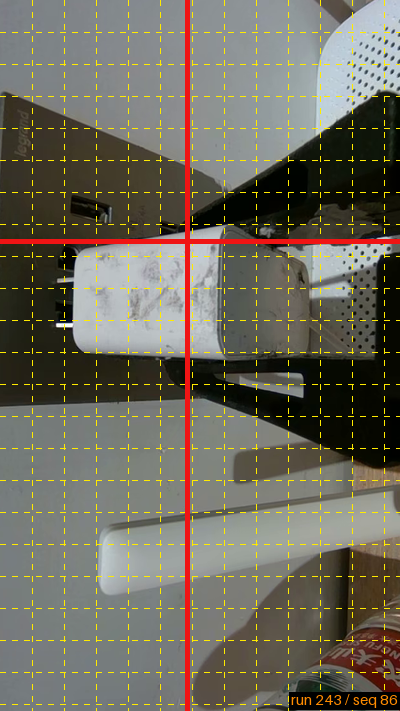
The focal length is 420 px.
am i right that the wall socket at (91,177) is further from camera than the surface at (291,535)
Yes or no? yes
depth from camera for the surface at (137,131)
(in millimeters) approximately 144 mm
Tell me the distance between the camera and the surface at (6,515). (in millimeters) approximately 122 mm
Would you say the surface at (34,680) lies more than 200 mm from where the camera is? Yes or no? no
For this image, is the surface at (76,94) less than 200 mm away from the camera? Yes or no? yes
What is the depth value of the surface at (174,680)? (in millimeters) approximately 163 mm
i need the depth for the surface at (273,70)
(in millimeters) approximately 190 mm
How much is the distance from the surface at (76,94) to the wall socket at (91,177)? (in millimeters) approximately 31 mm
